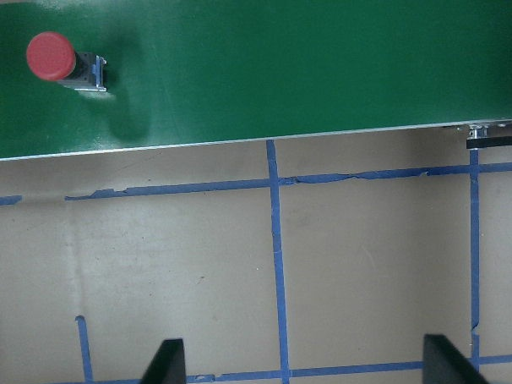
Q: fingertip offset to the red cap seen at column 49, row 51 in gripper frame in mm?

184 left; 162 up; 155 forward

